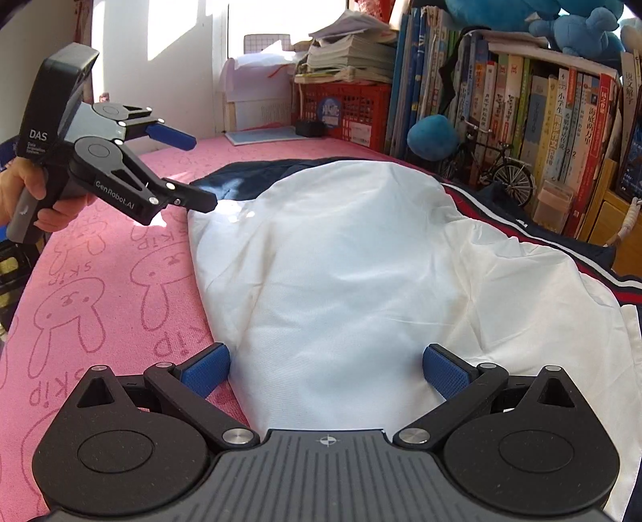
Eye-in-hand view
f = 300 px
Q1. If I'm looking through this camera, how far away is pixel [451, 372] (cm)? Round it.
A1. 10 centimeters

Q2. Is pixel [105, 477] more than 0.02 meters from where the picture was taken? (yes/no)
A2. Yes

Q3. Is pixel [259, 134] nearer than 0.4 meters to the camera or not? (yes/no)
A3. No

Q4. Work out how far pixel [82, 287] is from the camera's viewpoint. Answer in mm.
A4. 197 millimeters

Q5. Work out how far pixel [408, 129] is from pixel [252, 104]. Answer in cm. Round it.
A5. 45 centimeters

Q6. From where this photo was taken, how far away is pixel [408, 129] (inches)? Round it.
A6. 18 inches

